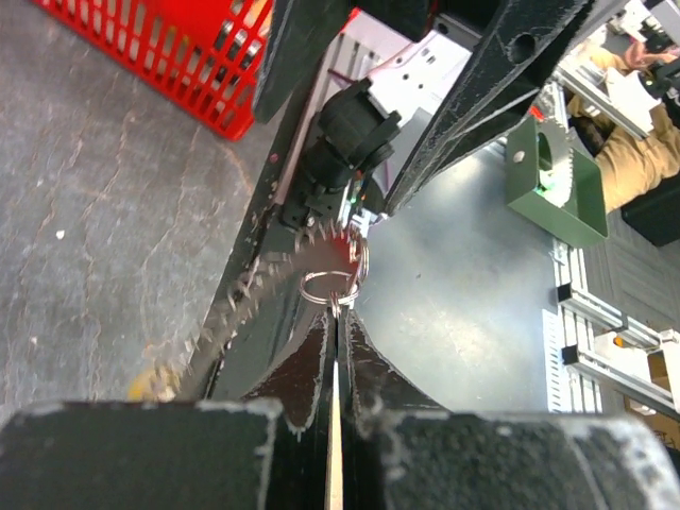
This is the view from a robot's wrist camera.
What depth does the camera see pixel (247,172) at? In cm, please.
Close to 55 centimeters.
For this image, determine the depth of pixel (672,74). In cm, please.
The camera is 117 centimeters from pixel (672,74).
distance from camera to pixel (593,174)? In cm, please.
Its depth is about 91 centimeters.
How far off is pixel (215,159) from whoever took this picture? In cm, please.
Looks like 54 centimeters.
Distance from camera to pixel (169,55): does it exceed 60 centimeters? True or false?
False
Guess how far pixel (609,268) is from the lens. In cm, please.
254 centimeters or so.
